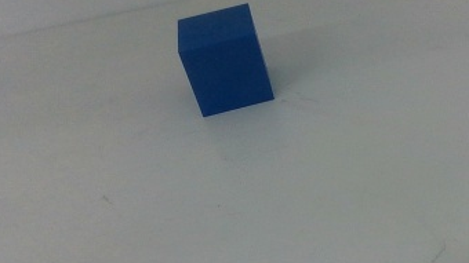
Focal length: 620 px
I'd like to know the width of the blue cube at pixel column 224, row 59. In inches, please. 2.0 inches
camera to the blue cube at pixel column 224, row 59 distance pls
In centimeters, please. 41.1 centimeters
